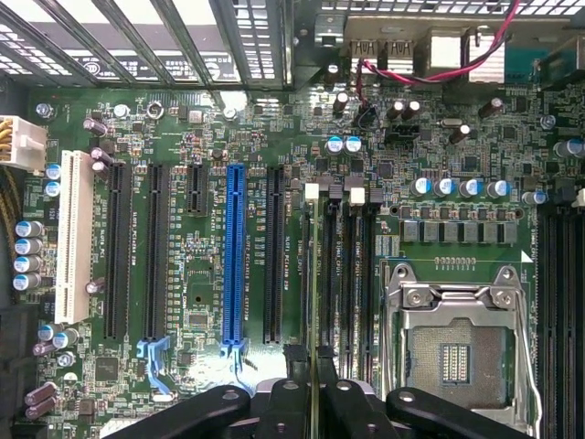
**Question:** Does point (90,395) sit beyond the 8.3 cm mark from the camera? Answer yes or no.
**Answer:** yes

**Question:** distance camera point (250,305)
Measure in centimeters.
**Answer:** Maybe 18.8 cm.

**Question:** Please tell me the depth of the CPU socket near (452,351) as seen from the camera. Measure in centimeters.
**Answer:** 18.5 cm or so.

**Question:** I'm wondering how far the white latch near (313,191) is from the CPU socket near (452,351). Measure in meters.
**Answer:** About 0.110 m apart.

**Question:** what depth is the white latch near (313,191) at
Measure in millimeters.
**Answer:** Maybe 172 mm.

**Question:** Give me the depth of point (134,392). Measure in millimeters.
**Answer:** Maybe 187 mm.

